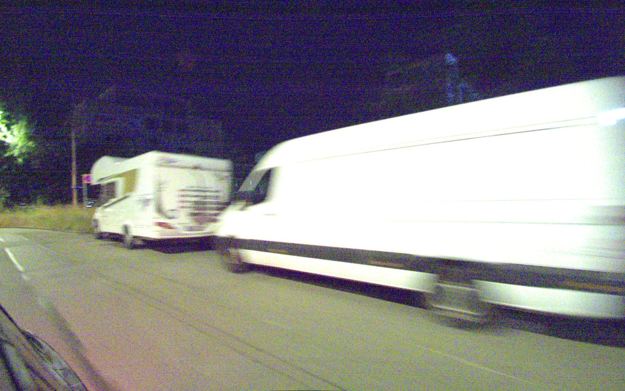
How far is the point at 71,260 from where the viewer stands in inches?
308

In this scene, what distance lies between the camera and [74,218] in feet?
52.9

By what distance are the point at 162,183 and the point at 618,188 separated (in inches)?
346

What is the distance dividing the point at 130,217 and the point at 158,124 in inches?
1909

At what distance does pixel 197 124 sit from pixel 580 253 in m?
60.4

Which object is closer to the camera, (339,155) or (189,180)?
(339,155)

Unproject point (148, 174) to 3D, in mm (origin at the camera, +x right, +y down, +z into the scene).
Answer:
(-4326, -537, 8825)

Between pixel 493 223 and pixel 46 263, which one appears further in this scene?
pixel 46 263

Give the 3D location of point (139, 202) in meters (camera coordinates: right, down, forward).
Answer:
(-4.80, 0.21, 9.28)

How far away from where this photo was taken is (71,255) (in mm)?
8502

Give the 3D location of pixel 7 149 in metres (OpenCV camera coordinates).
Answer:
(-23.80, -3.46, 25.75)

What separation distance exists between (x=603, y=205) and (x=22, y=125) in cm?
3155

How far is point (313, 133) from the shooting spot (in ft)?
17.9

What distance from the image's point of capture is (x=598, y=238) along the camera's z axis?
2895 millimetres

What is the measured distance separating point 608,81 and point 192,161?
28.6ft

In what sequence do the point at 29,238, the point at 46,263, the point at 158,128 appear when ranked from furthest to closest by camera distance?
the point at 158,128 → the point at 29,238 → the point at 46,263

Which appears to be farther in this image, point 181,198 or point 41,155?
point 41,155

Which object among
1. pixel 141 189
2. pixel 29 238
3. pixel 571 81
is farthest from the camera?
pixel 29 238

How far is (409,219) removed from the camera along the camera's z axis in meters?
4.05

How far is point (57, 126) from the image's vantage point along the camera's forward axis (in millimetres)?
30551

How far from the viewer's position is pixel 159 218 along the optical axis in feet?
28.1

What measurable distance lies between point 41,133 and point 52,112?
186cm

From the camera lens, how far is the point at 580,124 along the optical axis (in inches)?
122
